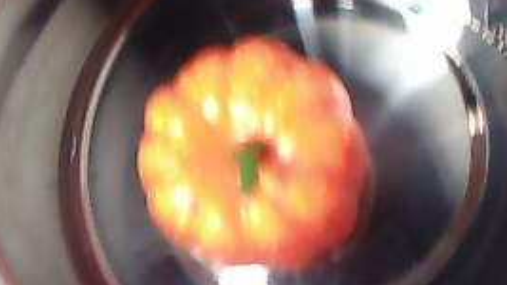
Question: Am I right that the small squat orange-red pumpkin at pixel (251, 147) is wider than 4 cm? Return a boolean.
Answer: True

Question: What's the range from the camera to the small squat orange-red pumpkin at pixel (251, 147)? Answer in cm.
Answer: I'd estimate 27 cm.

